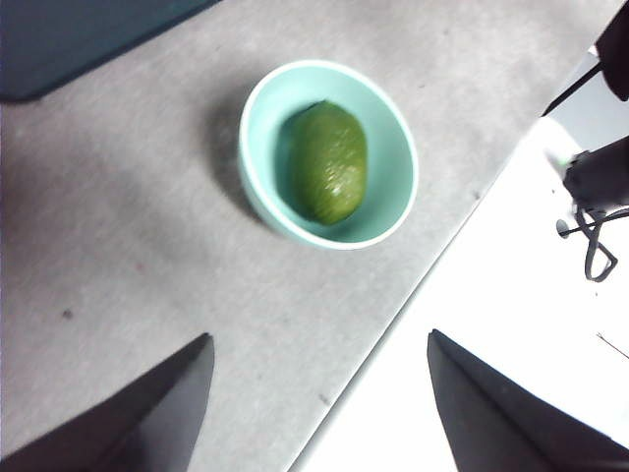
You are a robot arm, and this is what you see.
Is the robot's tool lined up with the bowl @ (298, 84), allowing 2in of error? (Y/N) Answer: N
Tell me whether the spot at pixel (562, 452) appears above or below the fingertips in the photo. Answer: Below
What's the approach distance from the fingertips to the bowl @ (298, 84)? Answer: About 206mm
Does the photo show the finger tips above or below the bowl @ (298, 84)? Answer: Below
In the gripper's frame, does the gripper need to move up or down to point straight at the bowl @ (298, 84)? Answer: Up
